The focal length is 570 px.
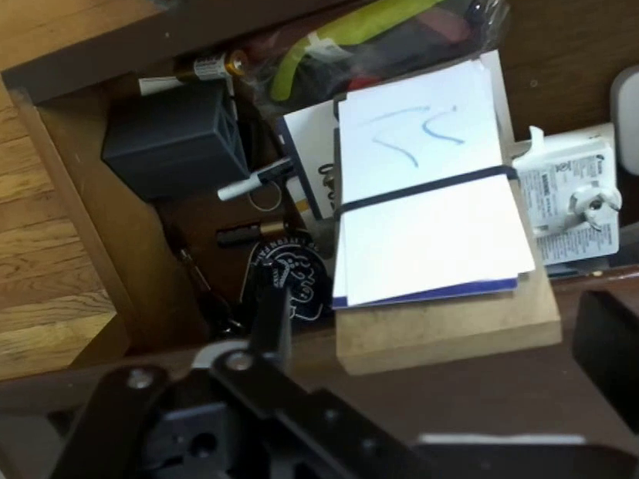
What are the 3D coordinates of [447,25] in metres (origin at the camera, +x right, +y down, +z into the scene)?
(0.065, -0.108, 0.288)

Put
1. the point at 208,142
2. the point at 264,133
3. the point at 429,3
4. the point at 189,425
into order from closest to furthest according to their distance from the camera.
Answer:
the point at 189,425
the point at 429,3
the point at 208,142
the point at 264,133

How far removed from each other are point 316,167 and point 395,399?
0.467ft

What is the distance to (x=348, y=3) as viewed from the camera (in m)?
0.26

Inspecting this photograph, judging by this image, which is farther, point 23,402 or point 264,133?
point 264,133

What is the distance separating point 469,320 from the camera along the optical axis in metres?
0.20

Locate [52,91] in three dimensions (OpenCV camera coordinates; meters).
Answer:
(-0.135, -0.075, 0.288)

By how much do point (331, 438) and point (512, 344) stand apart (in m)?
0.13

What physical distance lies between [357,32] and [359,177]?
8.3 cm

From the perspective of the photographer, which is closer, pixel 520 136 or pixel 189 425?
pixel 189 425

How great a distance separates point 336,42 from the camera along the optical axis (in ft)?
0.97

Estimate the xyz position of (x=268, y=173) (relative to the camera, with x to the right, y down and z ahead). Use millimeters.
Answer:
(-32, -40, 350)

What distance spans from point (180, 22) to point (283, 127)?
0.296 feet

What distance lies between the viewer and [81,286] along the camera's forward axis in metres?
1.12

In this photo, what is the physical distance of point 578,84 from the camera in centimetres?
31.0

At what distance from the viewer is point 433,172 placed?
0.25 metres

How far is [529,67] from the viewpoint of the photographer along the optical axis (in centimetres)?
31.1

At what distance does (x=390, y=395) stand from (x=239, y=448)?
0.18 metres

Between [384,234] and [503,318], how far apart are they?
6.0cm

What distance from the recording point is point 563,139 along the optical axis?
0.976 feet

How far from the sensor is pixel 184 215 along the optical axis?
1.259 ft

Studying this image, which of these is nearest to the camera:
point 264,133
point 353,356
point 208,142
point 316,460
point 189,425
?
point 316,460
